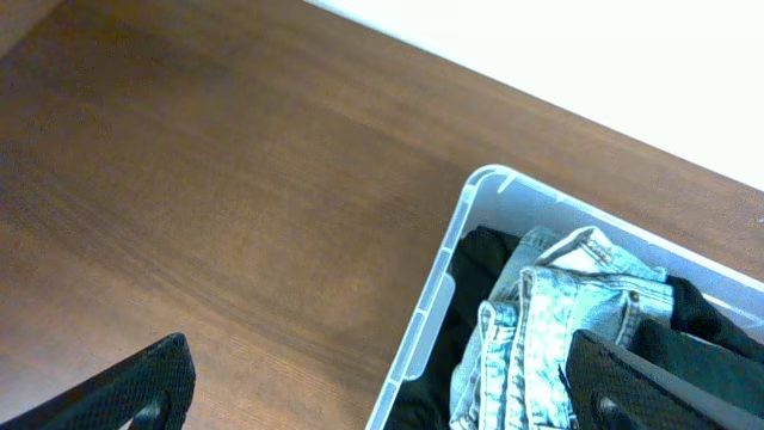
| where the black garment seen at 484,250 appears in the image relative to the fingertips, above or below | Above. |
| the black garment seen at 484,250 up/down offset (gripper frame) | Down 4.6 inches. |
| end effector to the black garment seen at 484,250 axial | 9.5 inches. |
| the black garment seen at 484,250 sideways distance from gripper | Right 3.7 inches. |
